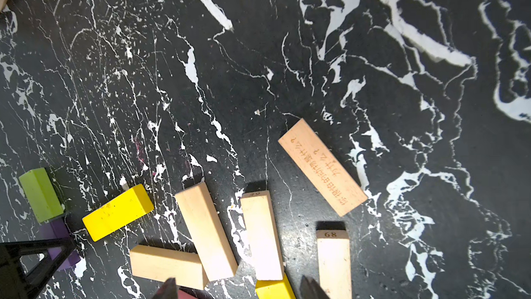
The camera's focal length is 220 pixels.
Question: What's your best estimate of how long the green block at (x=36, y=183) is, in cm? Return JSON.
Answer: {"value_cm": 6.1}

Question: what depth is the green block at (x=36, y=183) at
Measure in cm. Return JSON.
Answer: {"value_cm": 26.4}

Question: What's the camera's distance to the purple block at (x=53, y=229), in cm? Return JSON.
Answer: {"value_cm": 27.4}

Question: Tell me how wide the green block at (x=36, y=183) is. Measure in cm. Return JSON.
Answer: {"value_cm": 3.3}

Question: Quick check: width of the yellow block at (x=131, y=205), in cm? Return JSON.
Answer: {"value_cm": 2.9}

Question: In this picture, how far from the camera is the yellow block at (x=131, y=205), in cm? Return JSON.
Answer: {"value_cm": 22.9}

